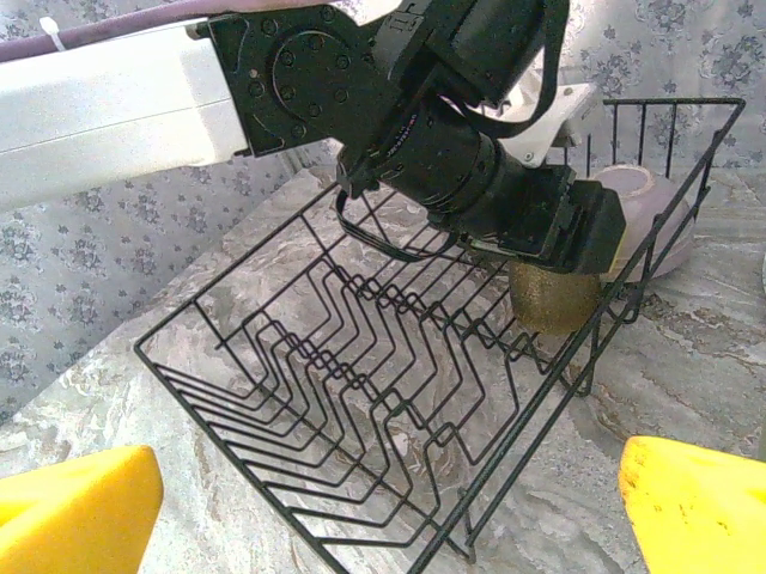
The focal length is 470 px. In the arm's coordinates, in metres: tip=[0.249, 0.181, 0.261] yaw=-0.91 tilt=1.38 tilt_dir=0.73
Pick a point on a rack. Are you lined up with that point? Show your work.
Rack: at (360, 396)
Where the gripper would land if lowered vertically: below the picture
Gap right in the picture ≈ -0.107 m
Gap up in the picture ≈ 0.235 m
Picture right, in the arm's axes = (cos(yaw), sin(yaw)) = (cos(-0.91), sin(-0.91)) = (0.614, -0.790)
Picture up, in the arm's axes = (-sin(yaw), cos(yaw)) = (0.790, 0.614)
Move = gap right * picture right + gap up * picture up = -0.107 * (0.614, -0.790) + 0.235 * (0.790, 0.614) = (0.120, 0.229) m
New position = tip + move = (0.249, 0.181) + (0.120, 0.229) = (0.369, 0.410) m
Length of the move = sqrt(0.120^2 + 0.229^2) = 0.259 m
Lined up (within 0.02 m)? 0.259 >= 0.02, so no
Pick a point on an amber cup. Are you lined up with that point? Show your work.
Amber cup: at (553, 300)
Where the gripper would land if lowered vertically: below the picture
Gap right in the picture ≈ 0.074 m
Gap up in the picture ≈ 0.215 m
Picture right, in the arm's axes = (cos(yaw), sin(yaw)) = (cos(-0.91), sin(-0.91)) = (0.614, -0.790)
Picture up, in the arm's axes = (-sin(yaw), cos(yaw)) = (0.790, 0.614)
Move = gap right * picture right + gap up * picture up = 0.074 * (0.614, -0.790) + 0.215 * (0.790, 0.614) = (0.215, 0.074) m
New position = tip + move = (0.249, 0.181) + (0.215, 0.074) = (0.464, 0.255) m
Length of the move = sqrt(0.215^2 + 0.074^2) = 0.227 m
Lined up (within 0.02 m)? 0.227 >= 0.02, so no
